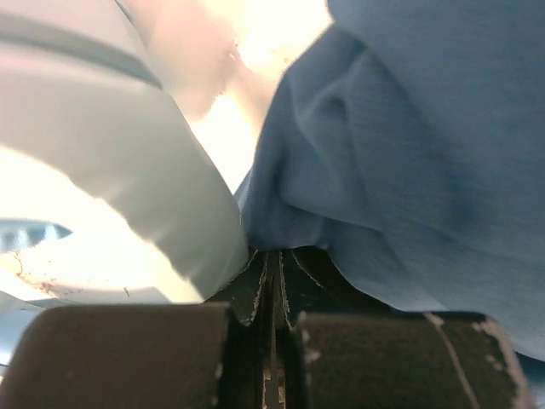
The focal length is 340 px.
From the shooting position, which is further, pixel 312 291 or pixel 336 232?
pixel 336 232

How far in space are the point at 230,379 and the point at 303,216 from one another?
0.286ft

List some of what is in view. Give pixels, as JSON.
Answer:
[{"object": "teal-blue t-shirt", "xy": [409, 170]}]

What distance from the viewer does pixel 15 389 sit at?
29 mm

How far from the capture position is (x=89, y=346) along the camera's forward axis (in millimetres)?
32

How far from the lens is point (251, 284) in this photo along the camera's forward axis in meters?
0.094

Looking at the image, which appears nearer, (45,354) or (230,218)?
(45,354)

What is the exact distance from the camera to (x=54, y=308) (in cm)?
3.5

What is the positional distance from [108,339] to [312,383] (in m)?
0.020

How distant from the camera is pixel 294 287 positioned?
92 millimetres

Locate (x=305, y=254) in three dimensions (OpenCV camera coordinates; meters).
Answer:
(0.010, 0.018, 0.122)

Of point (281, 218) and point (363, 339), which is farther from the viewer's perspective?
point (281, 218)

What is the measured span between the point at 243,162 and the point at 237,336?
0.108 m

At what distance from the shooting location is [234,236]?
11.9 cm

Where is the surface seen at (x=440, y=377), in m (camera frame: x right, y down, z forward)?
(0.015, 0.016, 0.030)

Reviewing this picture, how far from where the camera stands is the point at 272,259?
119 mm

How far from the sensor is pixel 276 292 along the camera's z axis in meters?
0.089
